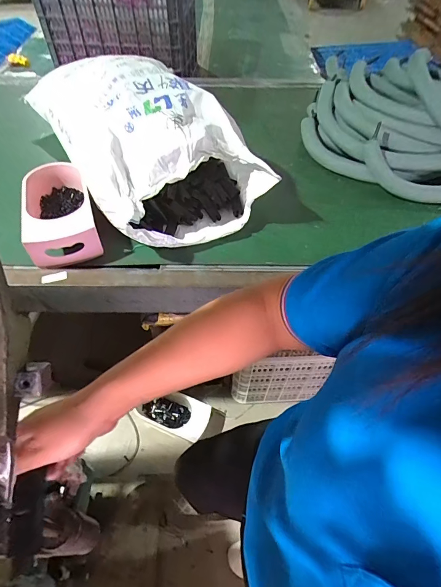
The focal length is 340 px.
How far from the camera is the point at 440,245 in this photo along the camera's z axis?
0.697ft

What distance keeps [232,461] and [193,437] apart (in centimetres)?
75.0

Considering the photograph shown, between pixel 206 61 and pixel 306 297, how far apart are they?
228.1 centimetres

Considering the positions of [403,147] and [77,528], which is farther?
[403,147]

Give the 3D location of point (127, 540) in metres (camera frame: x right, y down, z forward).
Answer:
(-0.284, 0.755, 1.055)

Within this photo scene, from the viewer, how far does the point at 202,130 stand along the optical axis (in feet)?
2.462

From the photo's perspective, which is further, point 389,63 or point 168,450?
point 389,63

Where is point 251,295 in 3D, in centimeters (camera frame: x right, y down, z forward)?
(3.5, 0.3, 38.3)

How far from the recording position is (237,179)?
3.036 feet

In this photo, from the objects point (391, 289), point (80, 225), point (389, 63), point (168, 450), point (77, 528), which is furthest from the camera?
point (389, 63)

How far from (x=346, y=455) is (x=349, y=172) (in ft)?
3.517

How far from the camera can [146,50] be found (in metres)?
1.460

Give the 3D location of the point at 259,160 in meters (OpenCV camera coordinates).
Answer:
(0.091, -0.308, 0.794)

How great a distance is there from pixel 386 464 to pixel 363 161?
3.529 feet

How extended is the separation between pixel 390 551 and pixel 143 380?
0.763 feet

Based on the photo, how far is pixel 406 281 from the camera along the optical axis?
0.225 metres

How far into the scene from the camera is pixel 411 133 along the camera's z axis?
1044 mm

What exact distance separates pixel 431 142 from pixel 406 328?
106.3 centimetres

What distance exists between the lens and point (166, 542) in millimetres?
1135

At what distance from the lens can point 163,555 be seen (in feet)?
3.663

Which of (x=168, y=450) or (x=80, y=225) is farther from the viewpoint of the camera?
(x=168, y=450)

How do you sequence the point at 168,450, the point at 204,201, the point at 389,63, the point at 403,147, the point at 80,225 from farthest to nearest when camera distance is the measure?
1. the point at 389,63
2. the point at 168,450
3. the point at 403,147
4. the point at 204,201
5. the point at 80,225

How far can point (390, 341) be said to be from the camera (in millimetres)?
214
